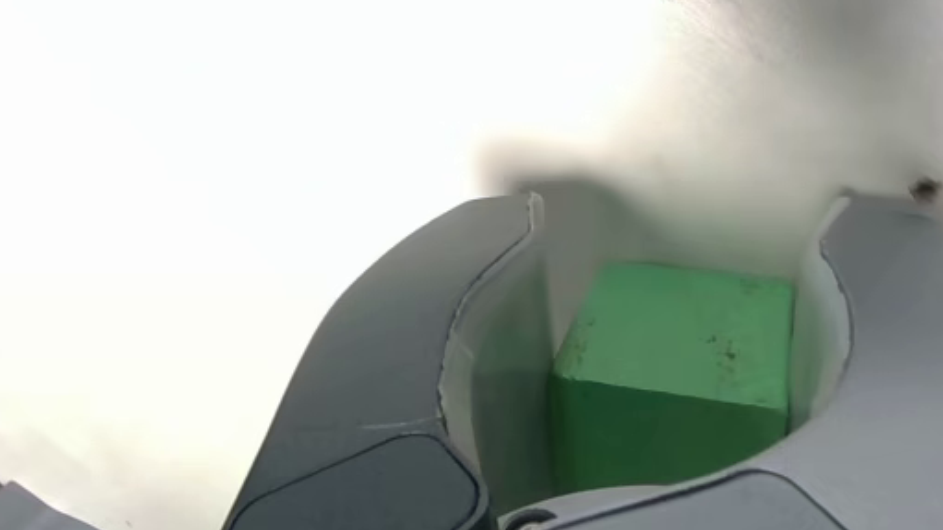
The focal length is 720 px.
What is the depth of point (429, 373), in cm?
8.2
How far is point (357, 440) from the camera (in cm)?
7.5
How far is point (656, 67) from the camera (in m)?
0.132
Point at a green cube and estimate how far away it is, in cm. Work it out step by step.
Position in the image: (670, 362)
Endpoints: (550, 378), (787, 378)
Size in pixels = 787 − 550 = 237 px
Physical size ≈ 3.8 cm
Distance = focal length × physical size / size in pixels = 720 × 3.8 / 237 = 11.5 cm
